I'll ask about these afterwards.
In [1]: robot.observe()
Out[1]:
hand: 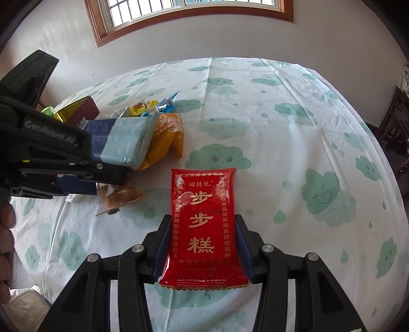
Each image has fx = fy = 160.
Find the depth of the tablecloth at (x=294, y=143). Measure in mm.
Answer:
172 millimeters.
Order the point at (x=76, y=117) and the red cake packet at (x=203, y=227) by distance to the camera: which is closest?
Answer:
The red cake packet at (x=203, y=227).
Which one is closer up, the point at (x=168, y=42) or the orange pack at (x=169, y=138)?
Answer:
The orange pack at (x=169, y=138).
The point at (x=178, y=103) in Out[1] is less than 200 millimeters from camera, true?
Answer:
No.
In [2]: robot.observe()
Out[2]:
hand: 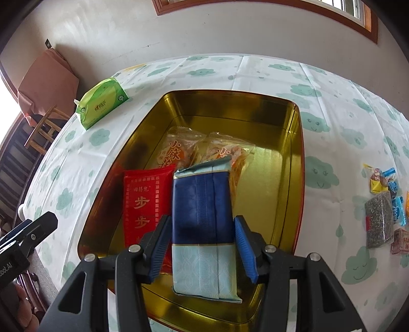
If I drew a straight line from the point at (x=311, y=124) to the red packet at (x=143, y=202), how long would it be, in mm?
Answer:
245 millimeters.
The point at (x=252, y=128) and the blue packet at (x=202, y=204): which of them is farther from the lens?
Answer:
The point at (x=252, y=128).
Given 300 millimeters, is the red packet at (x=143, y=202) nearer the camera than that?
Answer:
Yes.
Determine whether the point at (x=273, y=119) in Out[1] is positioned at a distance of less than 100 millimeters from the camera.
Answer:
No.
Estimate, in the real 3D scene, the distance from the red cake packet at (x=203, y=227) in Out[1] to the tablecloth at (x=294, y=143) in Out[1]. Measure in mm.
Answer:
150 millimeters.
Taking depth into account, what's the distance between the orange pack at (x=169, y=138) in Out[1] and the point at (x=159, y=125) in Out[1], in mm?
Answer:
21 millimeters.
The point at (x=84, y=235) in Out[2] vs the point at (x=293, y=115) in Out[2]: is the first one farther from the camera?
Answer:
No.
